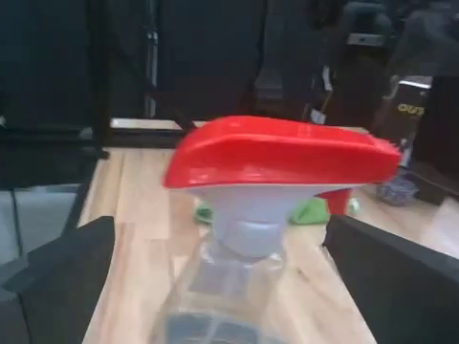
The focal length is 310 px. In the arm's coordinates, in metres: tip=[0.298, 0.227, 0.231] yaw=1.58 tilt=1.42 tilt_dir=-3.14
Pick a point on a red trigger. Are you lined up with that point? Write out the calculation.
Red trigger: at (281, 153)
Where the gripper would land if lowered vertically: below the image
Error right in the image ≈ 0.022 m
Error up in the image ≈ 0.018 m
Image right, in the arm's axes = (cos(yaw), sin(yaw)) = (cos(1.58), sin(1.58)) = (-0.009, 1.000)
Image up, in the arm's axes = (-sin(yaw), cos(yaw)) = (-1.000, -0.009)
Move = error right * image right + error up * image up = 0.022 * (-0.009, 1.000) + 0.018 * (-1.000, -0.009) = (-0.018, 0.022) m
Goal = tip + move = (0.298, 0.227) + (-0.018, 0.022) = (0.280, 0.249) m
Distance to move = sqrt((-0.018)^2 + 0.022^2) = 0.028 m
Lined up (within 0.02 m)? 0.028 >= 0.02, so no
